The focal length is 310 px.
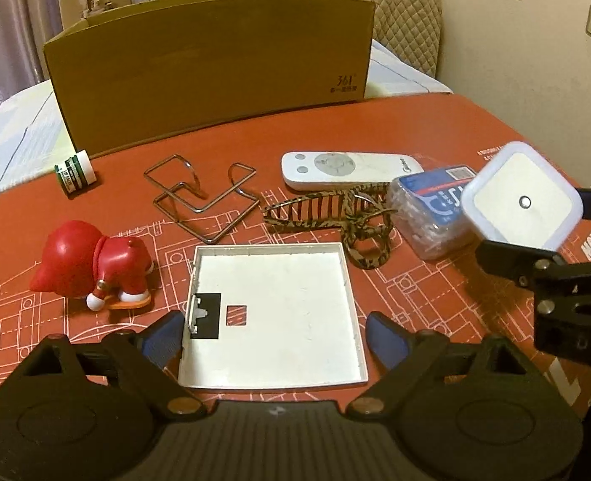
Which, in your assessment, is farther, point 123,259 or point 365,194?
point 365,194

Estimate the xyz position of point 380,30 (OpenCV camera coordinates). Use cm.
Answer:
(23.5, -55.3, 67.7)

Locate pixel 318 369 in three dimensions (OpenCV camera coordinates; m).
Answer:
(0.012, 0.062, 0.142)

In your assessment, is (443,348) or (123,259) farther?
(123,259)

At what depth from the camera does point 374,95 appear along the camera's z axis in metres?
0.37

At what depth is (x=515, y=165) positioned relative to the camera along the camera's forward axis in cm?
14.2

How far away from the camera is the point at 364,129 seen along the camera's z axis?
12.09 inches

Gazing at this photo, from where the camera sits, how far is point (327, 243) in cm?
19.9

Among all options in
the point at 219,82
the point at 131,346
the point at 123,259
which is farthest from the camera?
the point at 219,82

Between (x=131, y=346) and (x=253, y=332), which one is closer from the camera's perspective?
(x=131, y=346)

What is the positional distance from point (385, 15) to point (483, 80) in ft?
1.21

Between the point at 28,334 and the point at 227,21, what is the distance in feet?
0.94

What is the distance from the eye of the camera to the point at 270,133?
0.29 meters

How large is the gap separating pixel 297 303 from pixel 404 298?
0.06 m

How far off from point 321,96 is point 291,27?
9.3 centimetres

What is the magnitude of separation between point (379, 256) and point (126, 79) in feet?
0.83

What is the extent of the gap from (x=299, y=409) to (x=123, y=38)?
11.16 inches

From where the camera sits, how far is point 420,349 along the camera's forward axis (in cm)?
8.6

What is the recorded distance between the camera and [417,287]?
178 mm

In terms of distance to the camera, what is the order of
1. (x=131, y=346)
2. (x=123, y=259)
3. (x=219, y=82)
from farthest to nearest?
(x=219, y=82) > (x=123, y=259) > (x=131, y=346)

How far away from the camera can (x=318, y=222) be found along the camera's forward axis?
20.6cm

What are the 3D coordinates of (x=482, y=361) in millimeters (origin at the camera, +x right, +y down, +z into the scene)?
(53, 34, 73)

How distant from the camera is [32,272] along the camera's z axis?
16.5 cm
